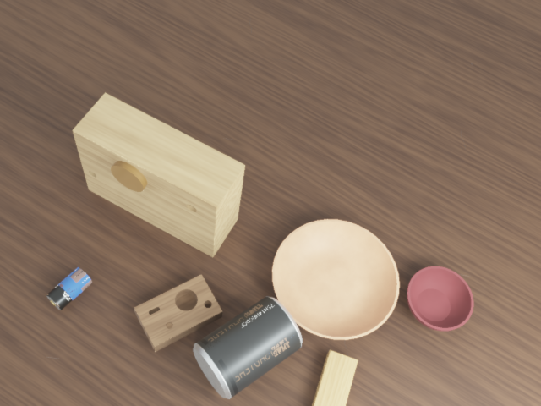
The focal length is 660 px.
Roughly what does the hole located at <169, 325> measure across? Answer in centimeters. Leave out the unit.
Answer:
0.8
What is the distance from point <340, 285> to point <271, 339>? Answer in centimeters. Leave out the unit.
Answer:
15.2
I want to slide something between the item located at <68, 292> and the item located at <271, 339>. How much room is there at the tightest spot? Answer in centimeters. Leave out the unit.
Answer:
15.6
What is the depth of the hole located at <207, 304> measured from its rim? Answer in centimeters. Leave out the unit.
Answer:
1.3
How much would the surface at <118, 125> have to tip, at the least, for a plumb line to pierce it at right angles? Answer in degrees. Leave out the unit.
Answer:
0
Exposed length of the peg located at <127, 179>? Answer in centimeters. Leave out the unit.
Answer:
0.8
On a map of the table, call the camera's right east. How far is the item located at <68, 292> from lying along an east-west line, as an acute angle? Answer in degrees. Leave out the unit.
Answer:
49
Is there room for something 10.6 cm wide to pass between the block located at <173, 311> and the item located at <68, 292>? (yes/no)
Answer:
no
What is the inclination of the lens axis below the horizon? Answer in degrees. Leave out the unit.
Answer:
61
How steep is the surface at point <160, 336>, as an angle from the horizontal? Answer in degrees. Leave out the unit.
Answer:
0
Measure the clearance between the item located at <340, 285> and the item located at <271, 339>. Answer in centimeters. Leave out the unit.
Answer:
0.8
